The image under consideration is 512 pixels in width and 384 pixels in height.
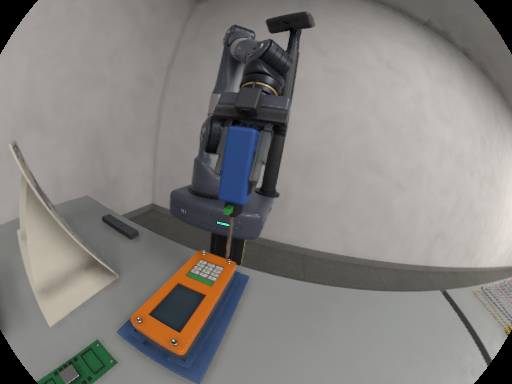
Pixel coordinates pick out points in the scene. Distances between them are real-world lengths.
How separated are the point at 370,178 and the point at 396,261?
129.3 cm

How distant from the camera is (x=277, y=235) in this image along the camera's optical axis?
6.640 ft

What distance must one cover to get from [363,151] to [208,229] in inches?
71.39

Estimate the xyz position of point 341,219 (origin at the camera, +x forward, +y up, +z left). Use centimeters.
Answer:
(181.1, -31.2, -97.1)

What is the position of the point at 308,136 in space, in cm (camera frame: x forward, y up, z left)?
(171.6, 58.1, -55.0)

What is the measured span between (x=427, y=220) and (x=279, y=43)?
2.931 metres

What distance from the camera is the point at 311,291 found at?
330mm

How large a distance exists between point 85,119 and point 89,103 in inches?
6.46

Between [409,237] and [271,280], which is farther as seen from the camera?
[409,237]

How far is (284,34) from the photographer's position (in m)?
1.479

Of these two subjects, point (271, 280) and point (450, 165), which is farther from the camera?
point (450, 165)

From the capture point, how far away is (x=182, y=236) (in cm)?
189.8

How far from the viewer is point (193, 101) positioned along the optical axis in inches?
75.10

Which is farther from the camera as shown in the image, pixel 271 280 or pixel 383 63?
pixel 383 63

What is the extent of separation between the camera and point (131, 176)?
186.9 centimetres

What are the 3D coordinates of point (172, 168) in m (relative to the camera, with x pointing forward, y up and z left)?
(2.167, 0.317, 1.127)

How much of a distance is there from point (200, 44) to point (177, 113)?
1058 mm

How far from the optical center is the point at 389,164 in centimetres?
155.2

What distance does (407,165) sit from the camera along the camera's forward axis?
4.885ft

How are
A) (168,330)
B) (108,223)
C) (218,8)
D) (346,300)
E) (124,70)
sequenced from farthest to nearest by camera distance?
(218,8), (124,70), (108,223), (346,300), (168,330)

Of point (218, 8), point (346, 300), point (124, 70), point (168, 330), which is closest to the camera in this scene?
point (168, 330)

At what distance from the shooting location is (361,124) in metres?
1.548

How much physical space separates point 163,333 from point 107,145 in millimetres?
2082
